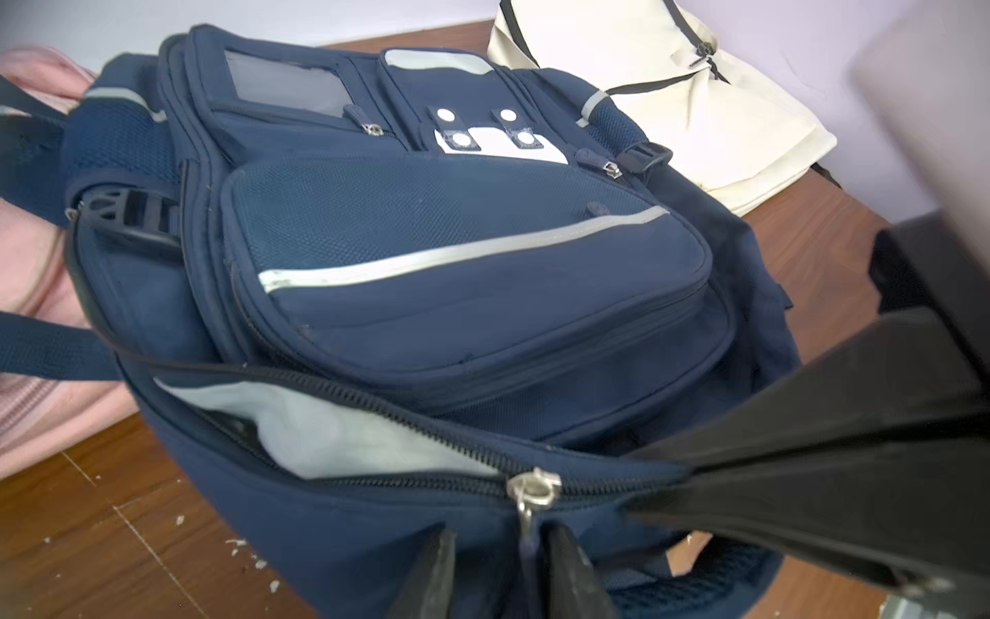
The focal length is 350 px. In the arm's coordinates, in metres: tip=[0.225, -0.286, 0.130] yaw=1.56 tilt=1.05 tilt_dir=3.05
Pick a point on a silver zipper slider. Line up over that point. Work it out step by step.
Silver zipper slider: at (533, 485)
Going straight down, the gripper lands at: (493, 514)
Offset right in the picture: about 0.007 m
Offset up in the picture: about 0.004 m
Picture right, in the arm's axes = (cos(yaw), sin(yaw)) = (cos(1.56), sin(1.56)) = (0.011, 1.000)
Picture up, in the arm's axes = (-sin(yaw), cos(yaw)) = (-1.000, 0.011)
Move = offset right * picture right + offset up * picture up = 0.007 * (0.011, 1.000) + 0.004 * (-1.000, 0.011) = (-0.004, 0.007) m
New position = tip + move = (0.225, -0.286) + (-0.004, 0.007) = (0.221, -0.279) m
Distance to move = sqrt((-0.004)^2 + 0.007^2) = 0.008 m
Already lined up (within 0.02 m)? 0.008 < 0.02, so yes
